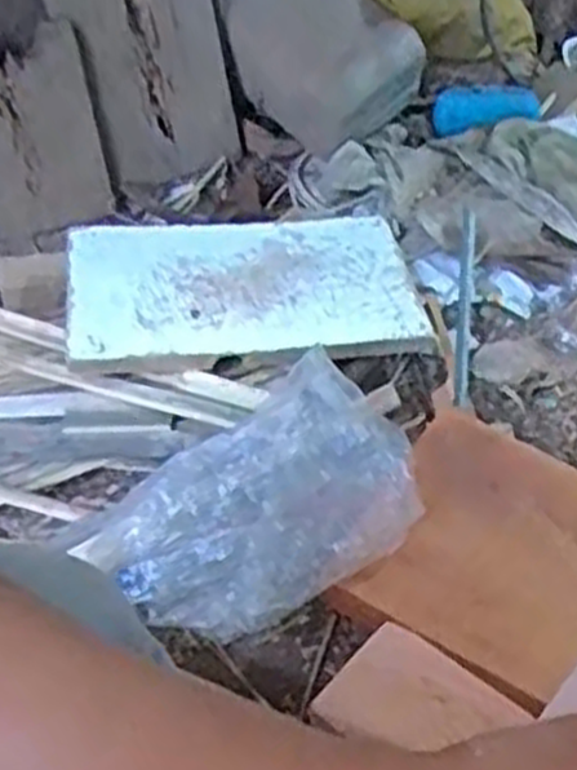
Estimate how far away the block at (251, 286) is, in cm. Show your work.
Edge pixels: (66, 300), (416, 288)
True size ≈ 35.2 cm
Apparent size = √((416 − 66)² + (300 − 288)²) = 350 px
Focal length ≈ 1030 px
Distance = focal length × true size ÷ apparent size = 1030 × 35.2 ÷ 350 = 103.6 cm
